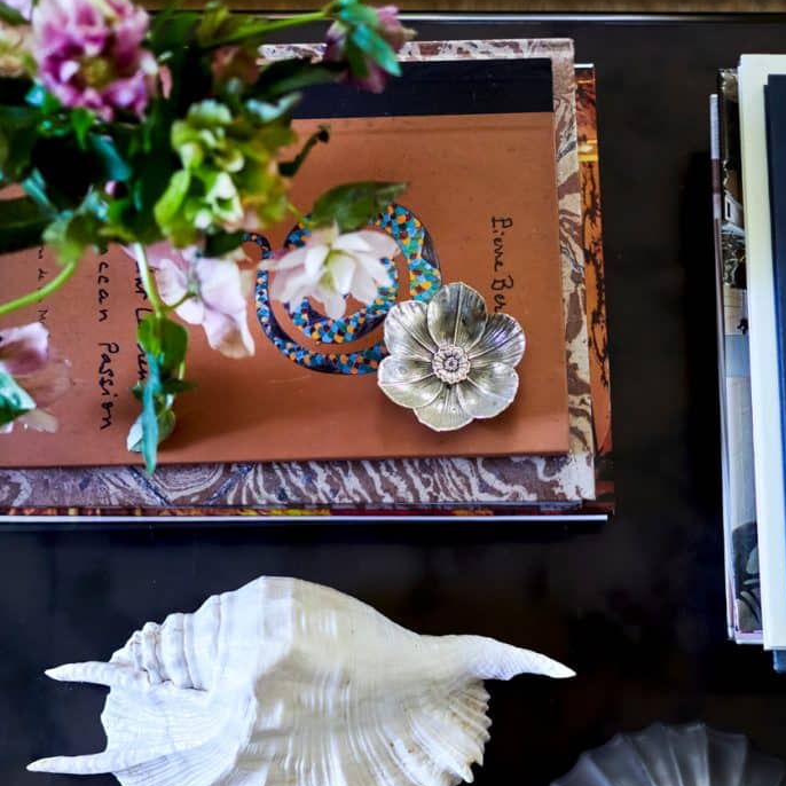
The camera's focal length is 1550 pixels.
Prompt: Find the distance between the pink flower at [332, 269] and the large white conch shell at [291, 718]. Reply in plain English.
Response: I get 24.9 cm.

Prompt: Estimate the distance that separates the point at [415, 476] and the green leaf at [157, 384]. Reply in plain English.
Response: approx 15.8 cm

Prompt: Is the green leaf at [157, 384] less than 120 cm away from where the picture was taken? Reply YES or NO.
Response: YES

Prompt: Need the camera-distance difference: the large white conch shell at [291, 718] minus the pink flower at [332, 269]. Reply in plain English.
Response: Approximately 13.1 cm.

